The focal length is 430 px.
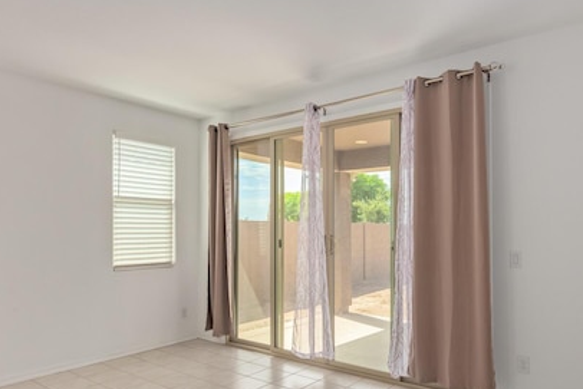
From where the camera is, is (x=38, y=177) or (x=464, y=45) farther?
(x=38, y=177)

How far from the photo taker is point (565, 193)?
2746 millimetres

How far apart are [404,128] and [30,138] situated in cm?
326

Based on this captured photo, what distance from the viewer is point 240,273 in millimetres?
4887

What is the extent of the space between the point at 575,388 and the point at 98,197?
441 centimetres

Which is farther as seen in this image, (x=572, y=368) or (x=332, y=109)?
(x=332, y=109)

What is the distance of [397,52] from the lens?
3.33 metres

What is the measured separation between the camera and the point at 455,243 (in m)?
3.06

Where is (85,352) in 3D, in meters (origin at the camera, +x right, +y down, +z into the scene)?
(-1.98, 1.55, 4.32)

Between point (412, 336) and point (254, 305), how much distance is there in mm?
2069

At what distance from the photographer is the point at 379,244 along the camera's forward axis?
12.2 feet

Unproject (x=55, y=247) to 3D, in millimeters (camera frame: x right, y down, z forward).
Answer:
(-2157, 506, 4201)

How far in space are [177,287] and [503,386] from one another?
363cm

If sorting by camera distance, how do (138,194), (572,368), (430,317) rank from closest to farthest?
(572,368) < (430,317) < (138,194)

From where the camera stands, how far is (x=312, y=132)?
13.4 ft

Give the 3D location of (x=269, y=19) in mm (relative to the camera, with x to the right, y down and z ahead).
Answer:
(-128, -1114, 2871)

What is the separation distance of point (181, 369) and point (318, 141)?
249cm

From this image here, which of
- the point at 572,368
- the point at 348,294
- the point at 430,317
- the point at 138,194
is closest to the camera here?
the point at 572,368

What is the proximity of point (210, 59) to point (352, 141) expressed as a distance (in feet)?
4.57

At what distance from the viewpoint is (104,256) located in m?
4.52

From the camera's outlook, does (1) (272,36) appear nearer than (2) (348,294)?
Yes

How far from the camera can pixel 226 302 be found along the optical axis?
4.85 meters

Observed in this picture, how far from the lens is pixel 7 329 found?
3878 mm
